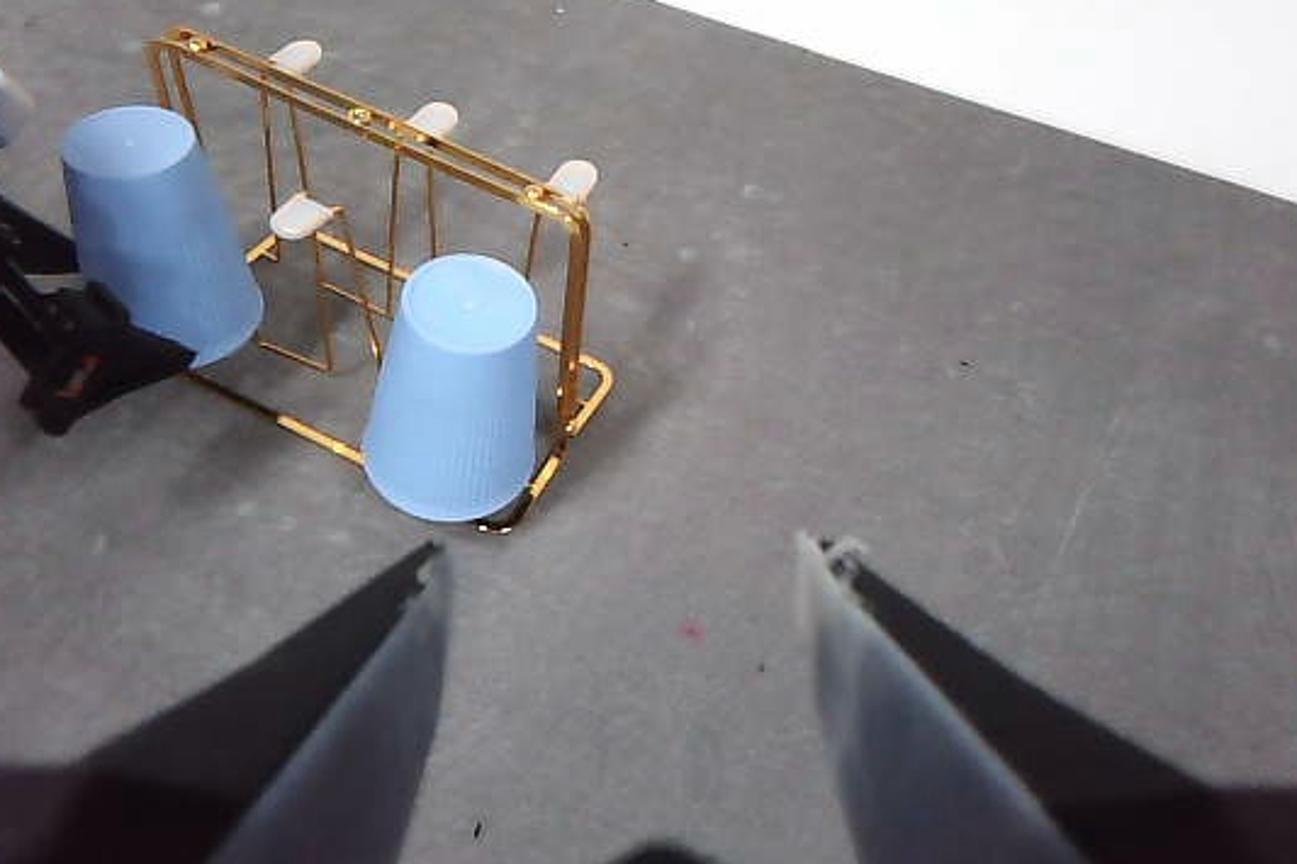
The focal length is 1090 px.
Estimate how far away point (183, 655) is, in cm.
48.6
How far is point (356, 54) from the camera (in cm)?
78.7
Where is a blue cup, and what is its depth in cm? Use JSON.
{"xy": [149, 212], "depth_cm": 46.9}
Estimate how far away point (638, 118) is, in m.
0.786
